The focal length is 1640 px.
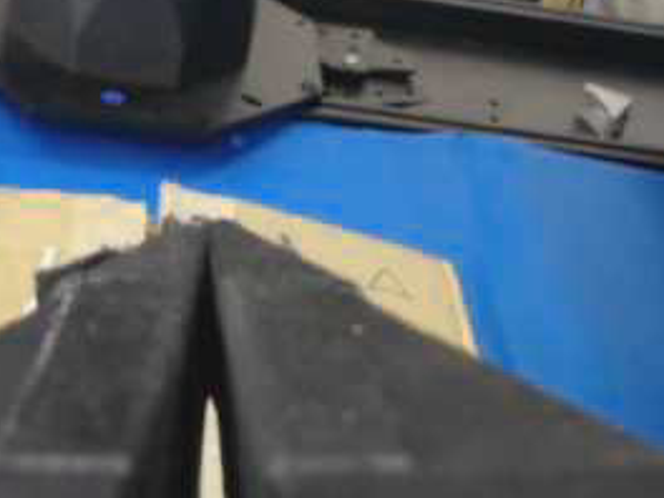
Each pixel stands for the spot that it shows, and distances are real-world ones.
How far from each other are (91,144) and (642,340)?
26.6 centimetres

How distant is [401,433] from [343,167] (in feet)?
2.29

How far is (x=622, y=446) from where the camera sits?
0.332 feet

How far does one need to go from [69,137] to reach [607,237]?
0.848 feet

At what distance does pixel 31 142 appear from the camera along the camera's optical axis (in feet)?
2.48

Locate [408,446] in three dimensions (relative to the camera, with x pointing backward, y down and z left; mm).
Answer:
(-93, 11, -4)

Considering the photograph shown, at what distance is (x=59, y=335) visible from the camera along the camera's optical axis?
12.0 centimetres

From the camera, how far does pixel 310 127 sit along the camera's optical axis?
822 millimetres

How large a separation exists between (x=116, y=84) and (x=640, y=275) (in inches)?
10.20

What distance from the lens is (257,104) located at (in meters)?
0.80

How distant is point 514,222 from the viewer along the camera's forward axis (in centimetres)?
77.7

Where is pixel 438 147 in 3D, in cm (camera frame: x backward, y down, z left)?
(-82.8, -5.1, -5.4)

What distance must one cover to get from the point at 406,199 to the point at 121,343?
66.4cm

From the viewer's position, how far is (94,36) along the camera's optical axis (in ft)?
2.50

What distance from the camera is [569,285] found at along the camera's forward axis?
73.9 centimetres

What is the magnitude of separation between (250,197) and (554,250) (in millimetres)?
142

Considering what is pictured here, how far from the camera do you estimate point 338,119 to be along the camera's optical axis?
836 mm

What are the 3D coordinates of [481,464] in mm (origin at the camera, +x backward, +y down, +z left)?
(-94, 12, -8)
